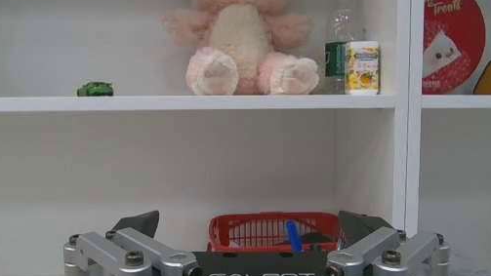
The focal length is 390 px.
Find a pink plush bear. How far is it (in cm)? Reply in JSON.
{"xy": [238, 26], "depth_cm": 62.4}
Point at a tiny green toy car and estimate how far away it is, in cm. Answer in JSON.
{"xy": [97, 88], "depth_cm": 58.6}
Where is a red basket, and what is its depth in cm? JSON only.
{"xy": [262, 231], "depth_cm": 76.5}
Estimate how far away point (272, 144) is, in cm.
76.8
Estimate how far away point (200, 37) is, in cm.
64.2
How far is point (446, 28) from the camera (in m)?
0.696
